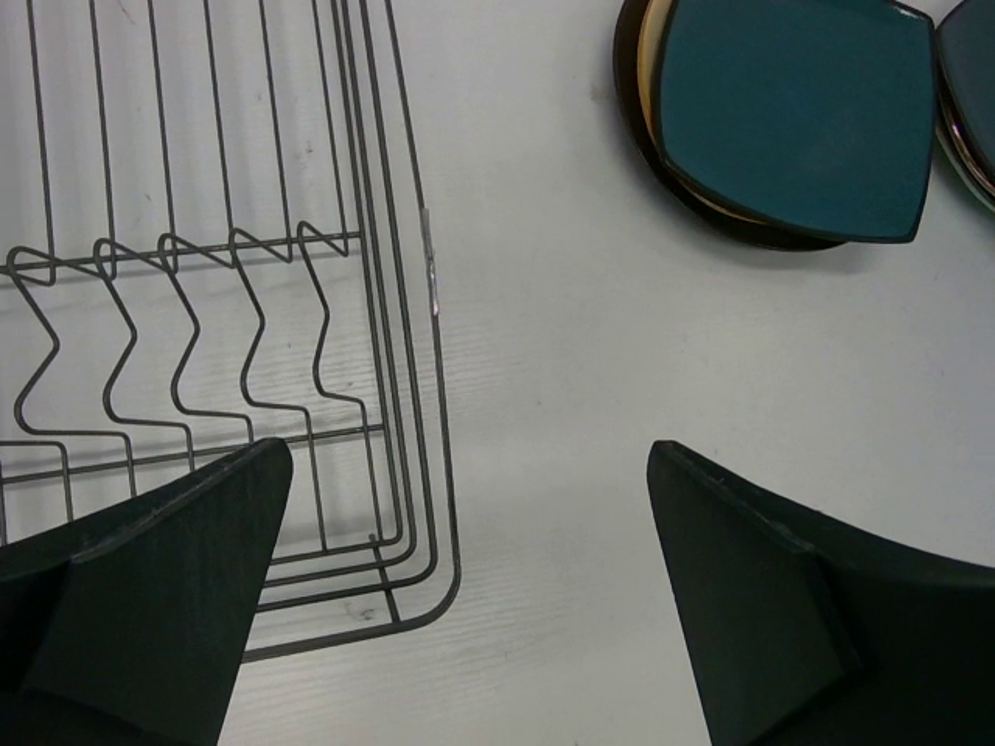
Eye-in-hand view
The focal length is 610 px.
Input: With respect to the gripper, is the brown-rimmed round plate located at x=700, y=212 located on the left or on the right?
Output: right
Input: What is the depth value of the brown-rimmed round plate located at x=700, y=212? A rough figure will do.
Output: 361 millimeters
